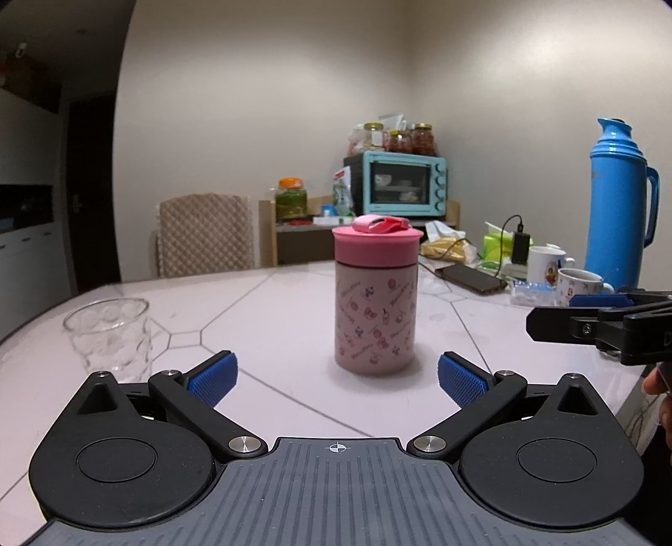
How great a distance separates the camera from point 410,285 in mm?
295

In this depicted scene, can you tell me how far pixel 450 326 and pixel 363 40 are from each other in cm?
160.4

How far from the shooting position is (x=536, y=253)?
1.760ft

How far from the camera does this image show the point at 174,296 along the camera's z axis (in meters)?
0.52

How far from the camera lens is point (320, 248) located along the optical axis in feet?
4.54

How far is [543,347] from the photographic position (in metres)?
0.33

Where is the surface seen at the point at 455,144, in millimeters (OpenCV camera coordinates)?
(555, -606, 1289)

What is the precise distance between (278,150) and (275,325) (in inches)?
43.57

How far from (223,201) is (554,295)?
115.4cm

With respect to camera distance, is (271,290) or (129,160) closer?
(271,290)

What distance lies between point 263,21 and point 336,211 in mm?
1060

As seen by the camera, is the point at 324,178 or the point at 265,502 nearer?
the point at 265,502

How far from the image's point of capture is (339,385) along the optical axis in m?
0.29

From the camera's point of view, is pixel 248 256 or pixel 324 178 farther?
pixel 324 178

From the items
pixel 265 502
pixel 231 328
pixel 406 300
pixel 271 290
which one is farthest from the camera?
pixel 271 290

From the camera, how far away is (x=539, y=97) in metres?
0.86

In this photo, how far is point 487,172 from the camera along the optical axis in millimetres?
1168

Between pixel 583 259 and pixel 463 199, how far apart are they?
62.5 cm

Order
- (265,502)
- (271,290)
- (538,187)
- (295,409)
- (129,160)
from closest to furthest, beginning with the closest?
(265,502) < (295,409) < (271,290) < (538,187) < (129,160)

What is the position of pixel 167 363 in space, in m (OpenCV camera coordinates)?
(-0.185, 0.096, 0.307)

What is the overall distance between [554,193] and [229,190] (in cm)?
130.6

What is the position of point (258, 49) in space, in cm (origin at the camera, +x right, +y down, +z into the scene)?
(-36.0, -107.4, 117.7)

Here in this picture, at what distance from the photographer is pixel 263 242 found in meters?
1.33
